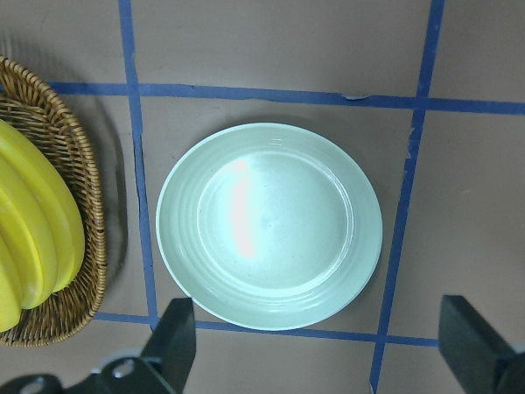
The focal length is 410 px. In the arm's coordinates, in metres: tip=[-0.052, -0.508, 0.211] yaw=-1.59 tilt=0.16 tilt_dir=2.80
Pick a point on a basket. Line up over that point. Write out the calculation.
Basket: at (31, 107)
Going straight down, the gripper lands at: (317, 170)
Gap right in the image: about -0.239 m
Gap up in the image: about 0.055 m
Image right, in the arm's axes = (cos(yaw), sin(yaw)) = (cos(-1.59), sin(-1.59)) = (-0.019, -1.000)
Image up, in the arm's axes = (-sin(yaw), cos(yaw)) = (1.000, -0.019)
Move = gap right * image right + gap up * image up = -0.239 * (-0.019, -1.000) + 0.055 * (1.000, -0.019) = (0.060, 0.238) m
Target = tip + move = (-0.052, -0.508) + (0.060, 0.238) = (0.008, -0.270) m
Length of the move = sqrt(0.060^2 + 0.238^2) = 0.245 m
Lined up before the move (within 0.02 m)? 0.245 >= 0.02, so no
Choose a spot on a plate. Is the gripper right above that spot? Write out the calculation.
Plate: at (269, 213)
Going straight down, the gripper lands at: (317, 170)
Gap right in the image: about -0.042 m
Gap up in the image: about -0.041 m
Image right, in the arm's axes = (cos(yaw), sin(yaw)) = (cos(-1.59), sin(-1.59)) = (-0.019, -1.000)
Image up, in the arm's axes = (-sin(yaw), cos(yaw)) = (1.000, -0.019)
Move = gap right * image right + gap up * image up = -0.042 * (-0.019, -1.000) + (-0.041) * (1.000, -0.019) = (-0.040, 0.043) m
Target = tip + move = (-0.052, -0.508) + (-0.040, 0.043) = (-0.092, -0.465) m
Length of the move = sqrt((-0.040)^2 + 0.043^2) = 0.059 m
Lined up (within 0.02 m)? 0.059 >= 0.02, so no
